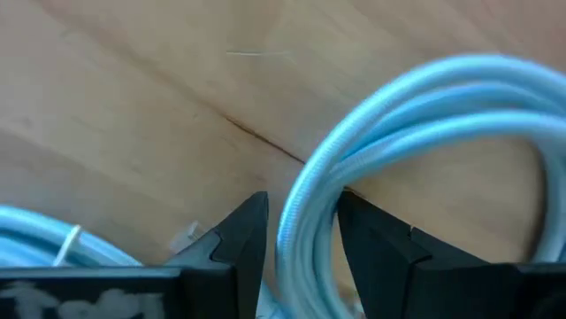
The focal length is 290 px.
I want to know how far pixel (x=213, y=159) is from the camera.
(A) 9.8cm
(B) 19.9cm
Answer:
A
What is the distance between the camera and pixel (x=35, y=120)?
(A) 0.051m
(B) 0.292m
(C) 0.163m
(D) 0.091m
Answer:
D
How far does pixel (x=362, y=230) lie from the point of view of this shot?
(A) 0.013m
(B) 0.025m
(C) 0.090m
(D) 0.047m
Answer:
C
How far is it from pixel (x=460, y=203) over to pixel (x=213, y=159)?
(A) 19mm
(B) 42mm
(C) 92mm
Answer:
C
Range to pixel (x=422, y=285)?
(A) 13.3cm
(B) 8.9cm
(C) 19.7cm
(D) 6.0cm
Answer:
D
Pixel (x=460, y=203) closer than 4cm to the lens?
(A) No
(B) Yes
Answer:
A
